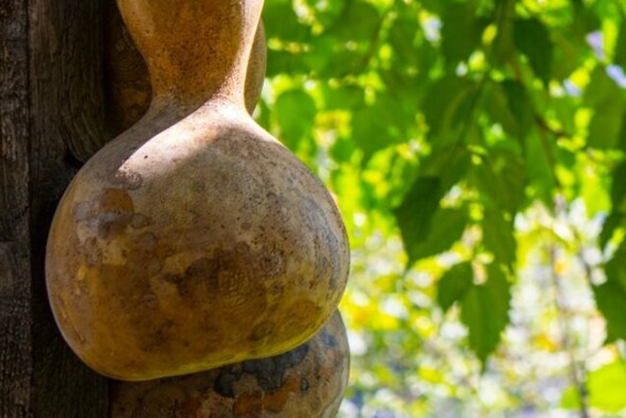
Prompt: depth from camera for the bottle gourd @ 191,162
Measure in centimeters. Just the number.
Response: 82

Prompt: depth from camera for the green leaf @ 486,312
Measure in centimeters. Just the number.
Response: 145

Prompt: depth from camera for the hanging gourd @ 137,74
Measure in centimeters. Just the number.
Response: 92

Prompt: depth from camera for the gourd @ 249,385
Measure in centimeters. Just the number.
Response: 88

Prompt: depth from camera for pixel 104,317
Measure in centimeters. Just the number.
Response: 80

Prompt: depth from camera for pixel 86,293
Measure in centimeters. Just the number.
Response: 81

